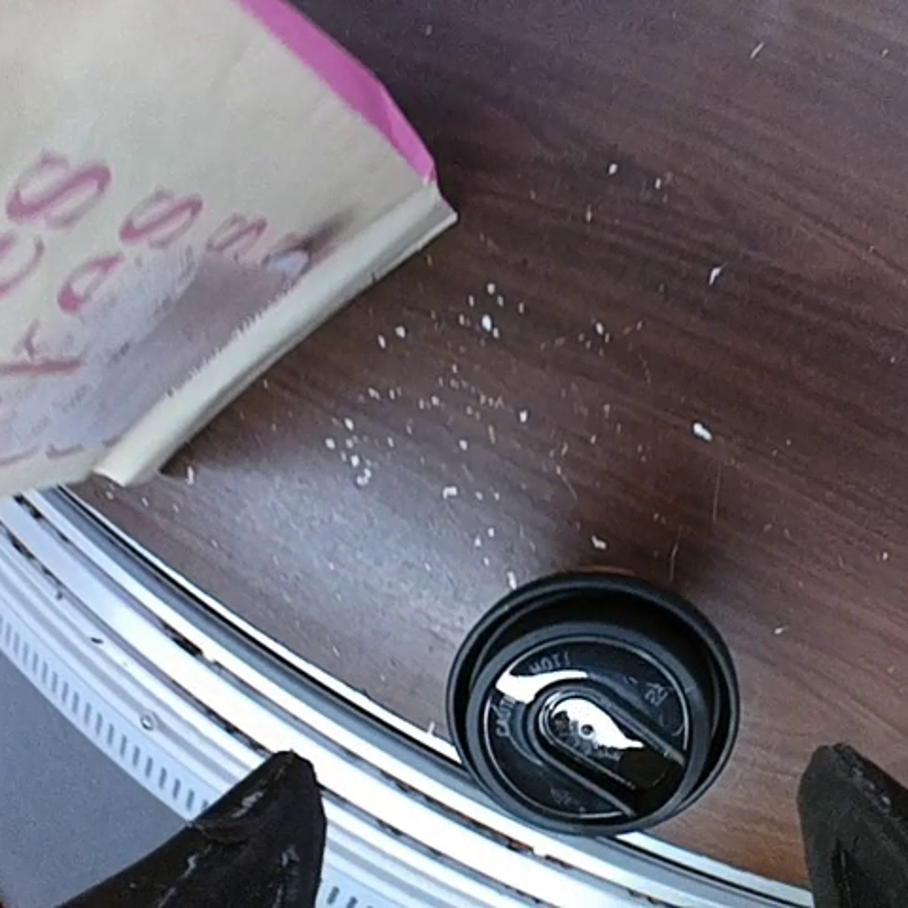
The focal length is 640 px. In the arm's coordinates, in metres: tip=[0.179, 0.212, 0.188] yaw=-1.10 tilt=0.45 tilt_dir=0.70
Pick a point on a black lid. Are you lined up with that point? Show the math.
Black lid: pixel (591, 698)
Where the gripper would land: (591, 654)
Gap right in the image: about 0.000 m
Gap up in the image: about -0.013 m
Image right, in the arm's axes = (cos(yaw), sin(yaw)) = (cos(-1.10), sin(-1.10)) = (0.454, -0.891)
Image up, in the arm's axes = (-sin(yaw), cos(yaw)) = (0.891, 0.454)
Move = gap right * image right + gap up * image up = 0.000 * (0.454, -0.891) + (-0.013) * (0.891, 0.454) = (-0.012, -0.006) m
Target = tip + move = (0.179, 0.212) + (-0.012, -0.006) = (0.167, 0.206) m
Distance to move = sqrt((-0.012)^2 + (-0.006)^2) = 0.013 m
Lined up (within 0.02 m)? 0.013 < 0.02, so yes
